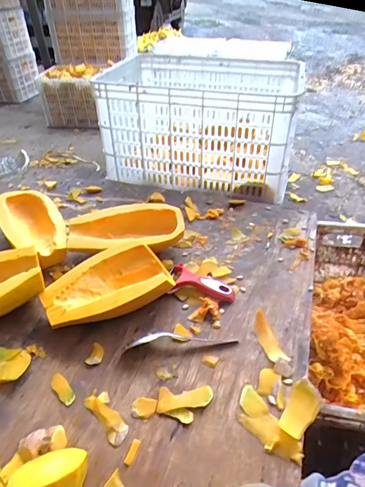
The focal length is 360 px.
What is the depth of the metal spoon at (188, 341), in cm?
52.5
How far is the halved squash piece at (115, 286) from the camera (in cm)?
58.5
